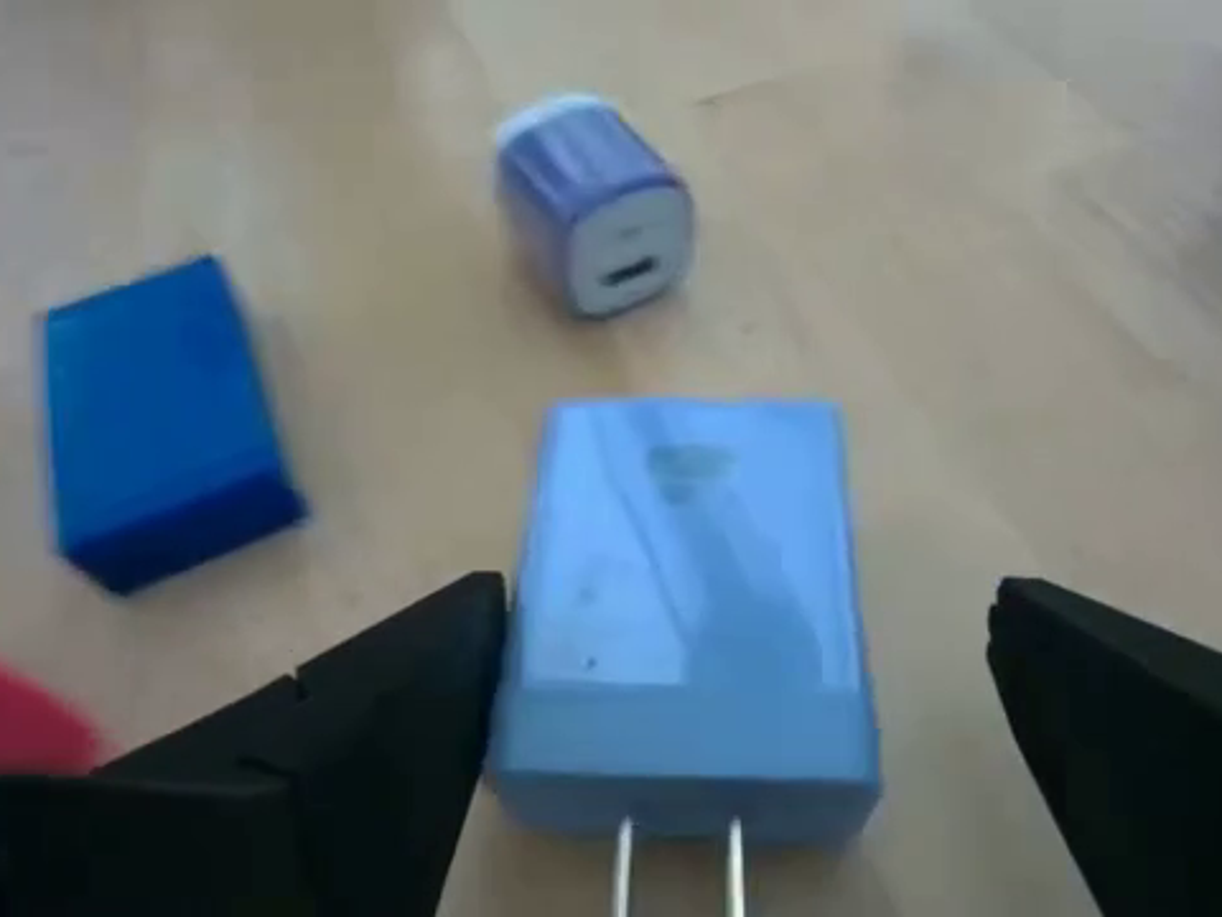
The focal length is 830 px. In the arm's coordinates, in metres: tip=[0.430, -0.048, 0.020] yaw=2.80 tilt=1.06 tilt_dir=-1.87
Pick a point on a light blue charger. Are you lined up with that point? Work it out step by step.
Light blue charger: pixel (691, 612)
Where the gripper would land if it went straight down: (743, 599)
Error right in the picture ≈ -0.007 m
Error up in the picture ≈ -0.007 m
Picture right, in the arm's axes = (cos(yaw), sin(yaw)) = (cos(2.80), sin(2.80)) = (-0.942, 0.335)
Picture up, in the arm's axes = (-sin(yaw), cos(yaw)) = (-0.335, -0.942)
Move = error right · picture right + error up · picture up = -0.007 · (-0.942, 0.335) + (-0.007) · (-0.335, -0.942) = (0.009, 0.004) m
Goal = tip + move = (0.430, -0.048) + (0.009, 0.004) = (0.439, -0.044) m
Distance to move = √(0.009² + 0.004²) = 0.010 m
Lined up (within 0.02 m)? 0.010 < 0.02, so yes
